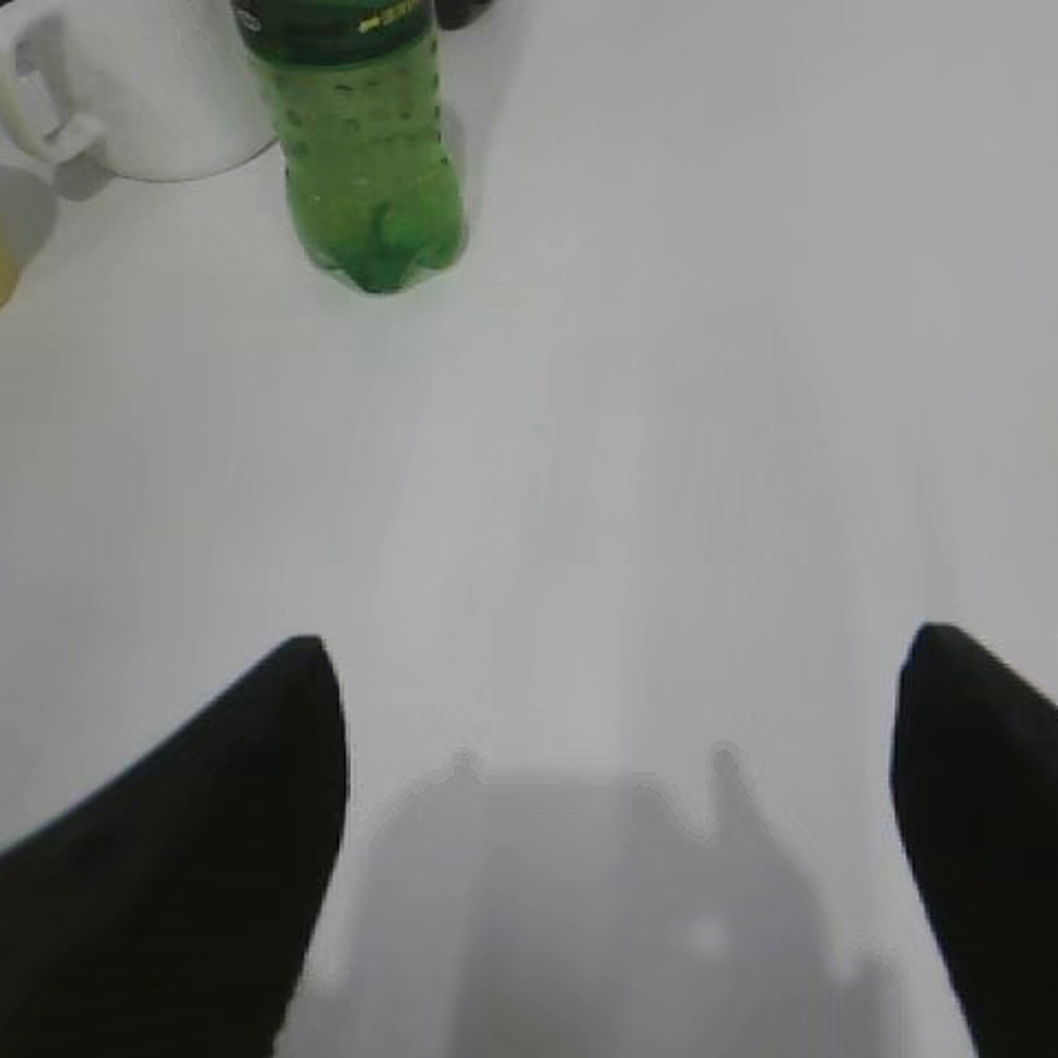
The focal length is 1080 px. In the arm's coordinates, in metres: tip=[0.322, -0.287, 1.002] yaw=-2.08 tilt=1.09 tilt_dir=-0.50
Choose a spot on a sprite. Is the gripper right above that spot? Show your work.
Sprite: pixel (360, 133)
Going straight down, the gripper lands at: (627, 1008)
Gap right in the picture ≈ -0.070 m
Gap up in the picture ≈ 0.207 m
Picture right, in the arm's axes = (cos(yaw), sin(yaw)) = (cos(-2.08), sin(-2.08)) = (-0.487, -0.873)
Picture up, in the arm's axes = (-sin(yaw), cos(yaw)) = (0.873, -0.487)
Move = gap right × picture right + gap up × picture up = -0.070 × (-0.487, -0.873) + 0.207 × (0.873, -0.487) = (0.215, -0.040) m
Goal = tip + move = (0.322, -0.287) + (0.215, -0.040) = (0.537, -0.327) m
Distance to move = √(0.215² + (-0.040)²) = 0.219 m
Lined up (within 0.02 m)? 0.219 ≥ 0.02, so no
